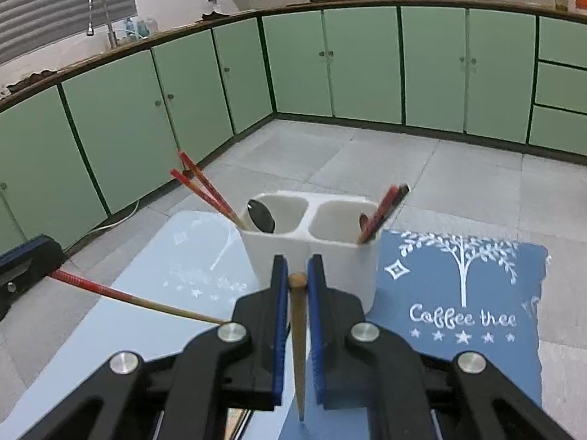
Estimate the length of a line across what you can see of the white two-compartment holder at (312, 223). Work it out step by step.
True size ≈ 13.8 cm
Edges: (243, 243), (377, 256)
Apparent size = √((377 − 243)² + (256 − 243)²) = 135 px
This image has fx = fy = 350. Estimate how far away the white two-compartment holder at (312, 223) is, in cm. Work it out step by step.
Depth = focal length × true size ÷ apparent size = 350 × 13.8 ÷ 135 = 35.8 cm
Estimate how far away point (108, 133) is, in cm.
139.5
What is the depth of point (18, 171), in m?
1.070
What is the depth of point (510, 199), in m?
1.281
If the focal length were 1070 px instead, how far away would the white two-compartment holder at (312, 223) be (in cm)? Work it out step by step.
Depth = focal length × true size ÷ apparent size = 1070 × 13.8 ÷ 135 = 109.4 cm
